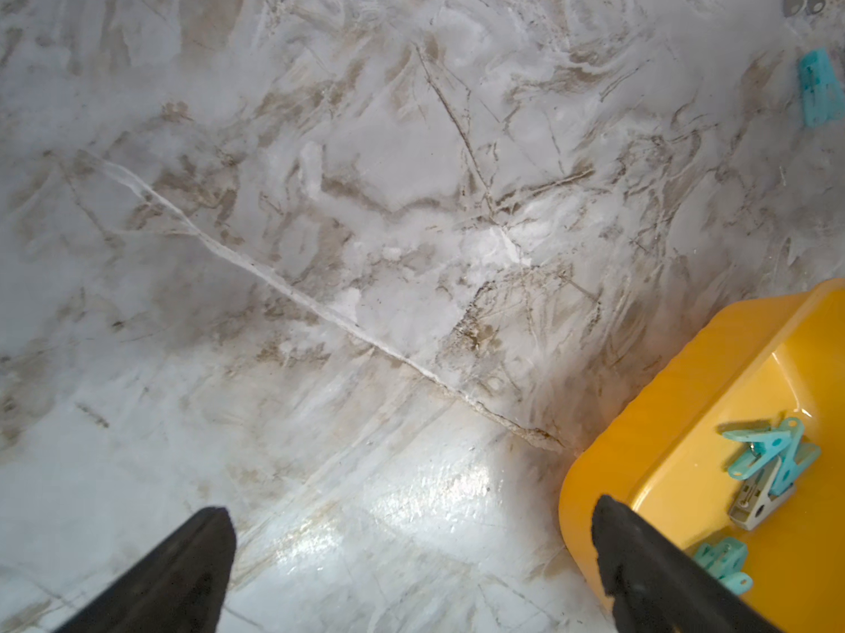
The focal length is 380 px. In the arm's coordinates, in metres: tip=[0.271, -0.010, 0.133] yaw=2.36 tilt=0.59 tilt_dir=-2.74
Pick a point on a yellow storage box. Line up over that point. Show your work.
Yellow storage box: at (811, 356)
Going straight down, the gripper lands at: (360, 420)
Error right in the picture ~ 0.329 m
Error up in the picture ~ 0.031 m
Picture right, in the arm's axes = (cos(yaw), sin(yaw)) = (cos(2.36), sin(2.36)) = (-0.710, 0.704)
Picture up, in the arm's axes = (-sin(yaw), cos(yaw)) = (-0.704, -0.710)
Move = error right * picture right + error up * picture up = 0.329 * (-0.710, 0.704) + 0.031 * (-0.704, -0.710) = (-0.255, 0.210) m
Goal = tip + move = (0.271, -0.010) + (-0.255, 0.210) = (0.016, 0.200) m
Length of the move = sqrt((-0.255)**2 + 0.210**2) = 0.330 m
Lined up before the move (within 0.02 m)? 0.330 >= 0.02, so no
